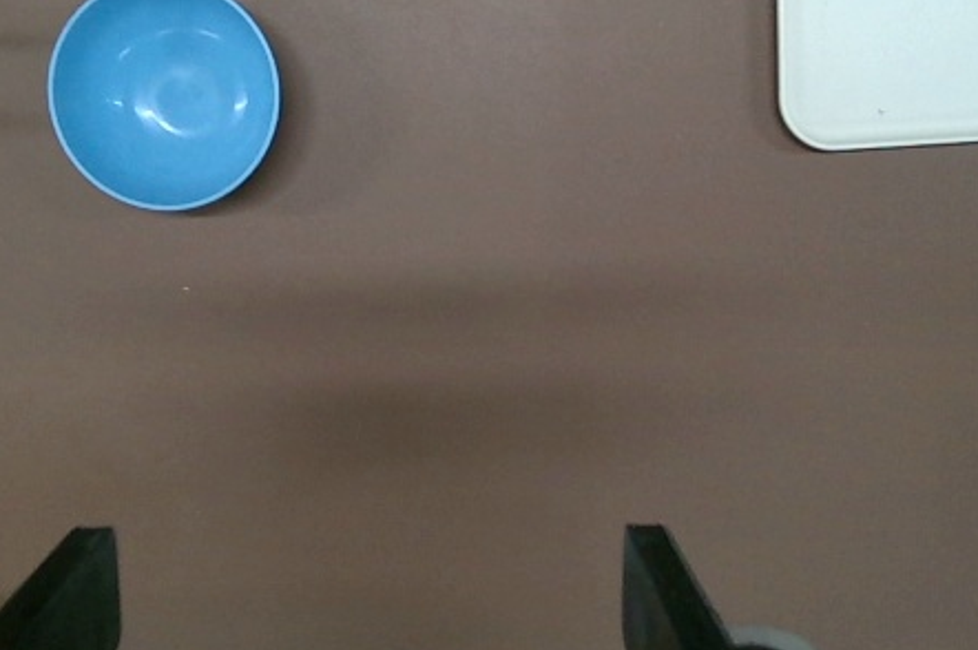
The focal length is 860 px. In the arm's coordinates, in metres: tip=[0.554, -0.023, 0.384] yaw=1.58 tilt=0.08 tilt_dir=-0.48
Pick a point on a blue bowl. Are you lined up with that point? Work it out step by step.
Blue bowl: pixel (162, 78)
Going straight down, the gripper lands at: (433, 223)
Offset right in the picture ≈ -0.165 m
Offset up in the picture ≈ 0.094 m
Picture right, in the arm's axes = (cos(yaw), sin(yaw)) = (cos(1.58), sin(1.58)) = (-0.009, 1.000)
Picture up, in the arm's axes = (-sin(yaw), cos(yaw)) = (-1.000, -0.009)
Move = offset right * picture right + offset up * picture up = -0.165 * (-0.009, 1.000) + 0.094 * (-1.000, -0.009) = (-0.093, -0.166) m
New position = tip + move = (0.554, -0.023) + (-0.093, -0.166) = (0.461, -0.189) m
Length of the move = sqrt((-0.093)^2 + (-0.166)^2) = 0.190 m
Lined up (within 0.02 m)? 0.190 >= 0.02, so no
